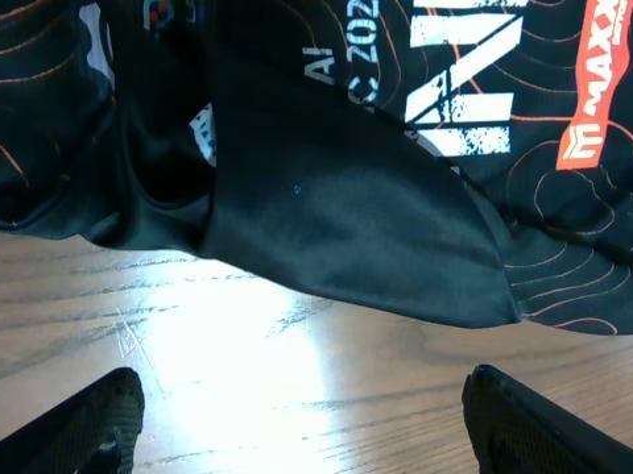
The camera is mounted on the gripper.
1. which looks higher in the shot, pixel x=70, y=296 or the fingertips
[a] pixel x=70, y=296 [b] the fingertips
a
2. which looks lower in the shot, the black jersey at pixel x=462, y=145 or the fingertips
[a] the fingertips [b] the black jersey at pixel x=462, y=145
a
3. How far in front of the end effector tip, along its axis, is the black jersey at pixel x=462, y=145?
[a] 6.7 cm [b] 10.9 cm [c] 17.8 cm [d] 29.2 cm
b
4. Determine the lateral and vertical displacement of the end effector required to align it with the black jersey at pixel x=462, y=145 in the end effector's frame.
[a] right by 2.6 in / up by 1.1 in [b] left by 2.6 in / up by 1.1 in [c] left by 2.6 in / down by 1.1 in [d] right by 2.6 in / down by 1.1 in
a
